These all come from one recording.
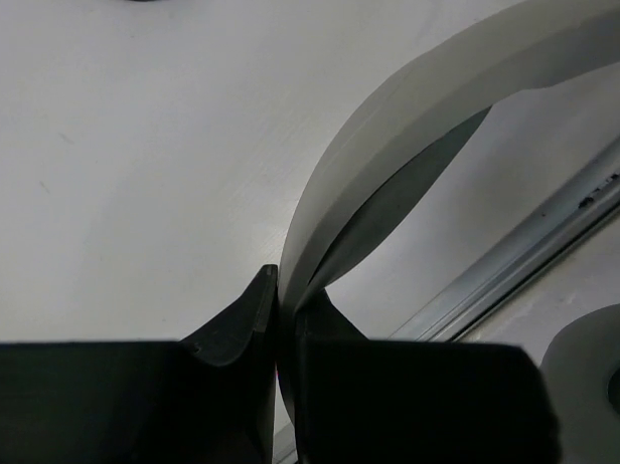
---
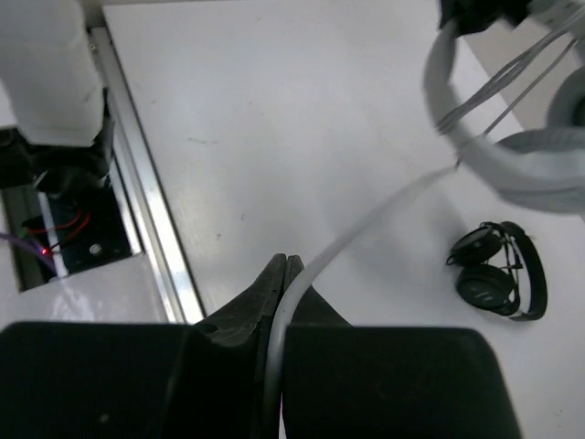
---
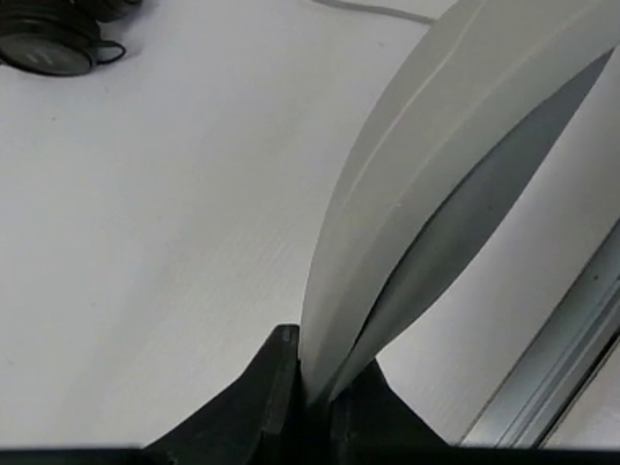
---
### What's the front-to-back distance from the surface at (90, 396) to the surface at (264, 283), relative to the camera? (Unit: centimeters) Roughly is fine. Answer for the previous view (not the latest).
~8 cm

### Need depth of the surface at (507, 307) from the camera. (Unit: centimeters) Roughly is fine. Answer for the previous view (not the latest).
~49 cm

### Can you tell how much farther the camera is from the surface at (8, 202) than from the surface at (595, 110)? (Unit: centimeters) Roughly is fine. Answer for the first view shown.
~16 cm

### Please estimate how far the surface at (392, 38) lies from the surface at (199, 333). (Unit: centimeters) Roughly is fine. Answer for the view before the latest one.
~79 cm

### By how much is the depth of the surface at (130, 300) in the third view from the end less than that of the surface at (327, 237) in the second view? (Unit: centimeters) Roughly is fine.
7 cm

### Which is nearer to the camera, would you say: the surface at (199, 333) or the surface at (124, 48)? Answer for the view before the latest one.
the surface at (199, 333)

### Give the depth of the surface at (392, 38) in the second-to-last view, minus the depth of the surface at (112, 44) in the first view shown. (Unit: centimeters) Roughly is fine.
33 cm

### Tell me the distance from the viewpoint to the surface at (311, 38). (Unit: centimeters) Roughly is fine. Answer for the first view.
~33 cm

